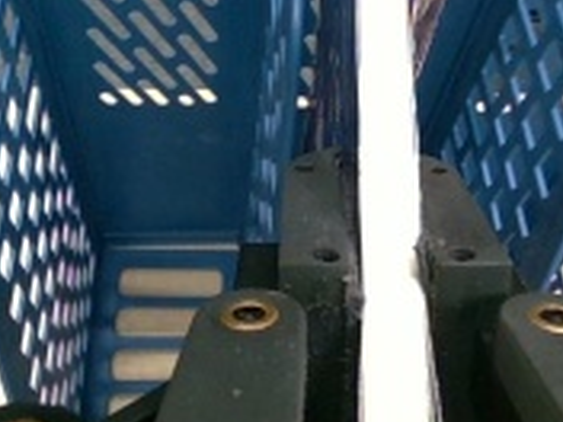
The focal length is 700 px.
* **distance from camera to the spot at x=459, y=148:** 28.4cm
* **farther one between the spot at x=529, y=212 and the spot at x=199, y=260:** the spot at x=199, y=260
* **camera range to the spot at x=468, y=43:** 26.5cm
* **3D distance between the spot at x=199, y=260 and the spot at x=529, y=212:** 23.0cm
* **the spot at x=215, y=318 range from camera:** 7.4cm
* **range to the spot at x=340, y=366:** 8.3cm
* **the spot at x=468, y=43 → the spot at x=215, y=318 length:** 22.1cm
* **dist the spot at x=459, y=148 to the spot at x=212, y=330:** 23.0cm
